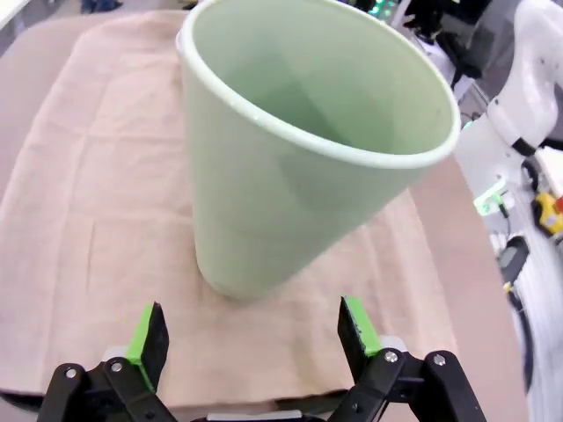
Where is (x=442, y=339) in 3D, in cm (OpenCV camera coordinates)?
(14.2, 10.4, 23.2)

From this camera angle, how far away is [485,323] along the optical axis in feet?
0.822

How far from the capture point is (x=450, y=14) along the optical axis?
190.8cm

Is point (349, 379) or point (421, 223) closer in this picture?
point (349, 379)

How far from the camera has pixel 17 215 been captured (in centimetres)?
17.6

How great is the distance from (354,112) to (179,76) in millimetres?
247

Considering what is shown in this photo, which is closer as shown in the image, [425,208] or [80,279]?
[80,279]

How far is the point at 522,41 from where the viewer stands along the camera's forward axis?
1.091ft

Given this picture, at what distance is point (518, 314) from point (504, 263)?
0.114 m

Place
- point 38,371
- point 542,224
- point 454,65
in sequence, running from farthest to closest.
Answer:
point 454,65 → point 542,224 → point 38,371

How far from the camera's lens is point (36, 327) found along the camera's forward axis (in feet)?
0.496

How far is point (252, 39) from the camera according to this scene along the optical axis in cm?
10.1

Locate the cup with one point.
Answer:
(300, 168)

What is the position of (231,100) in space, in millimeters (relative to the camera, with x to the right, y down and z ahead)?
(-9, -24, 61)

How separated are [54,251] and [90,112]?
0.140 m

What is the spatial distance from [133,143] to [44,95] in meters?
0.141

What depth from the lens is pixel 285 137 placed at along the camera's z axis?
0.061 meters

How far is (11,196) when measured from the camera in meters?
0.181
